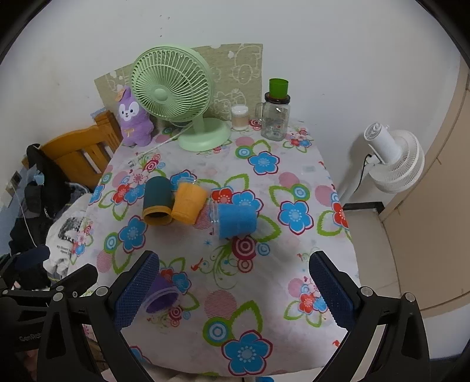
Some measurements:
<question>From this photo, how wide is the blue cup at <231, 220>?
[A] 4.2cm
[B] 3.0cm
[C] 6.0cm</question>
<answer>C</answer>
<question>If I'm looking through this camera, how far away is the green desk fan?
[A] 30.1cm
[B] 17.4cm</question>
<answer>A</answer>
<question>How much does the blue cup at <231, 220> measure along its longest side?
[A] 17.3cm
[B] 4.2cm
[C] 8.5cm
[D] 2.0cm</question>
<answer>C</answer>
